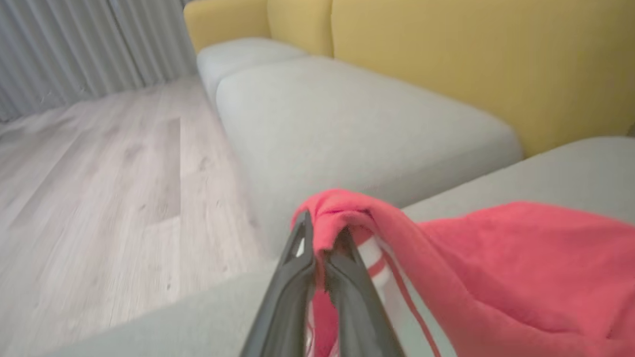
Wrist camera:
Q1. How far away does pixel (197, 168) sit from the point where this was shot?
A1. 1.32 m

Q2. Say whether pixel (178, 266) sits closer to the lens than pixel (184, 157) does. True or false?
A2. true

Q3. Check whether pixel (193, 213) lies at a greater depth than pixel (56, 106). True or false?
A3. false

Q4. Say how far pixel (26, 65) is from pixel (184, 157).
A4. 2.52 m

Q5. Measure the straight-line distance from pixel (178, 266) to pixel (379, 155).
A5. 0.69 m

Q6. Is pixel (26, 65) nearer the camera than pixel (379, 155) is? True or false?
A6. false

